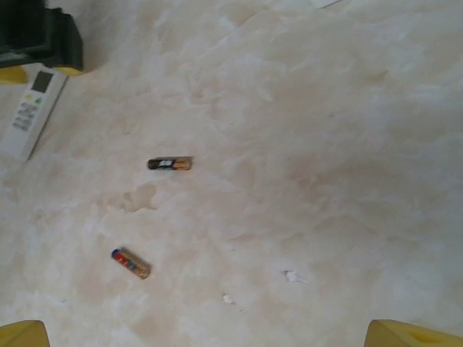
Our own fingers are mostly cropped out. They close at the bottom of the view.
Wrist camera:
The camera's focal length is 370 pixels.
<question>How far from the tips of my gripper is the white remote @ (40, 98)? A rough figure will do.</question>
<answer>~442 mm</answer>
